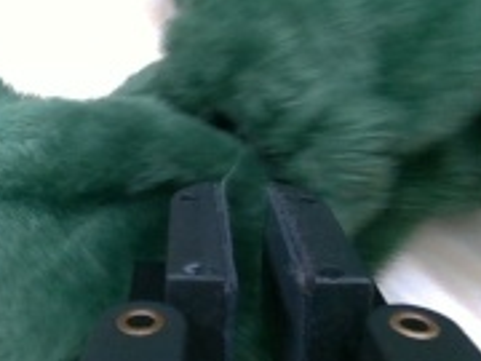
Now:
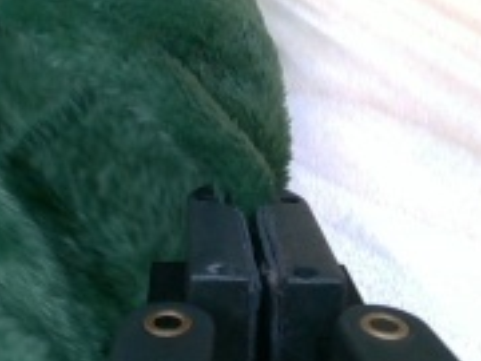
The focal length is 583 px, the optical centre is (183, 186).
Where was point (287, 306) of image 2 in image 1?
on the gripper
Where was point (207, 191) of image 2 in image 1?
moved
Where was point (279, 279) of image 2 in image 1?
on the gripper
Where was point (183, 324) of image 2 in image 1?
on the gripper
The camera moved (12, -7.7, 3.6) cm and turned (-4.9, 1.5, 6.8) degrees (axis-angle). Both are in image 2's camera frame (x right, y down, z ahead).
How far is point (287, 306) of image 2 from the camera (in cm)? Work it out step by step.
In image 1: it moves with the camera, so can't triangulate
Depth ≈ 7.4 cm
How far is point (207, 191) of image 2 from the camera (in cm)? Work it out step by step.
In image 1: it moved, so can't triangulate
Depth ≈ 9.4 cm
